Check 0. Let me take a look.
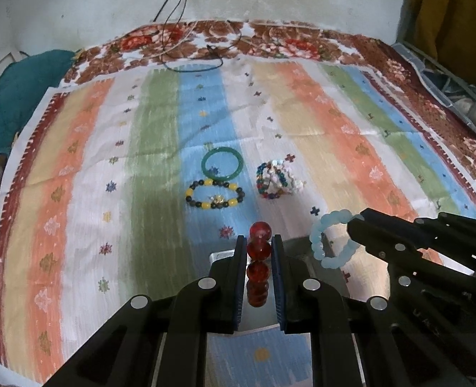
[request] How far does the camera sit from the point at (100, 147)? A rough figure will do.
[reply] approximately 396 mm
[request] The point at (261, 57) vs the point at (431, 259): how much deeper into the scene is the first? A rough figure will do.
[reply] approximately 389 mm
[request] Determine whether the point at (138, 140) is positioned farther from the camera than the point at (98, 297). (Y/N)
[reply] Y
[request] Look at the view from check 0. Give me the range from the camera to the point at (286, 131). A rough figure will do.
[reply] approximately 439 mm
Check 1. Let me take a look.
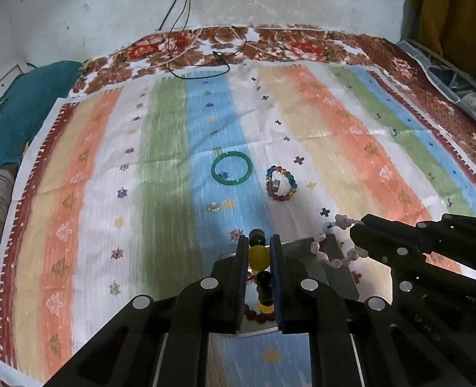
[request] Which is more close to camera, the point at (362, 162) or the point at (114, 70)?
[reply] the point at (362, 162)
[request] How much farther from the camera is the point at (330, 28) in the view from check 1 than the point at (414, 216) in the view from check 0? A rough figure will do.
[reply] 468 mm
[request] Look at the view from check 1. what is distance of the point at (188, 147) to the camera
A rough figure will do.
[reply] approximately 426 mm
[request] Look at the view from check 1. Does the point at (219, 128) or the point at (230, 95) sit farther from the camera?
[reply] the point at (230, 95)
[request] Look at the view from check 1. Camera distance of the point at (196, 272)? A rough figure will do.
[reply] approximately 278 mm
